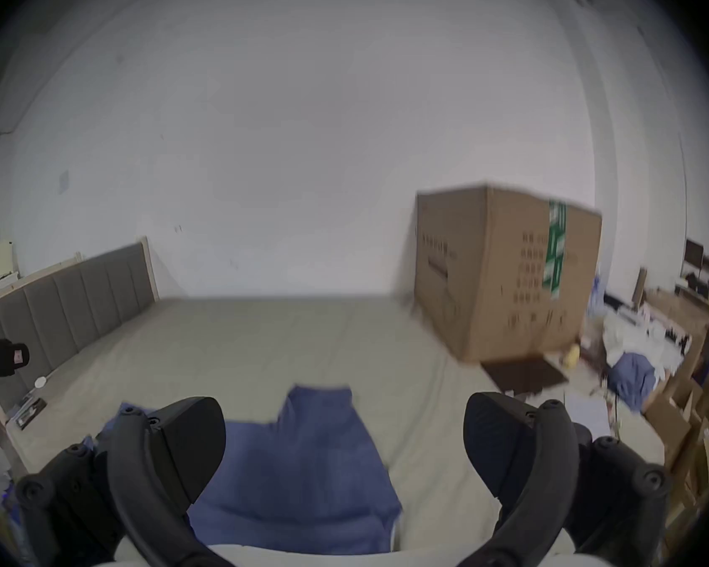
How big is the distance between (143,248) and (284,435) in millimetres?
1331

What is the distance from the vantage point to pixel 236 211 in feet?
3.407

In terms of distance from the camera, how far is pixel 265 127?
3.001 feet

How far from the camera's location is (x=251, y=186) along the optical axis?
1.006m

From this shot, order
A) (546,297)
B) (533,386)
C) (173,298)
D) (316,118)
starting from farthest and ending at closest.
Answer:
(173,298) > (316,118) > (546,297) > (533,386)

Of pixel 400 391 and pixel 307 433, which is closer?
pixel 307 433

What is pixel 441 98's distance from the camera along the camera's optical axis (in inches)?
34.37

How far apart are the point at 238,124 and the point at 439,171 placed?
0.986 metres

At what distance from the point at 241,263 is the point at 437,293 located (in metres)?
0.931

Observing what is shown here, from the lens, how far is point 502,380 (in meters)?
0.544

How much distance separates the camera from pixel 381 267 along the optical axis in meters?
1.155

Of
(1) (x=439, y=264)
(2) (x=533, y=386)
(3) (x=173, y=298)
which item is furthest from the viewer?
(3) (x=173, y=298)

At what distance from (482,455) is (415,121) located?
47.44 inches

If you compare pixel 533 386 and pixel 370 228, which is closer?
pixel 533 386

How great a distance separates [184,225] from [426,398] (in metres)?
1.332

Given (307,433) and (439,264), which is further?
(439,264)

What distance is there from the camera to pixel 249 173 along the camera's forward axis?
0.985m

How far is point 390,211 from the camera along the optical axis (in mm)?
1073

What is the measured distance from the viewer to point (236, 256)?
43.57 inches

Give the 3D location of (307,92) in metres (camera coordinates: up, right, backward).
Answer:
(0.890, -0.204, -0.863)

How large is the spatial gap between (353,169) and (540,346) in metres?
1.026

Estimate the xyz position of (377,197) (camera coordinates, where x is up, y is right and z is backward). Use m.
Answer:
(0.395, 0.109, -1.050)

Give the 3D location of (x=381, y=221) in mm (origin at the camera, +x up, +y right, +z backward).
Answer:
(288, 127, -1088)
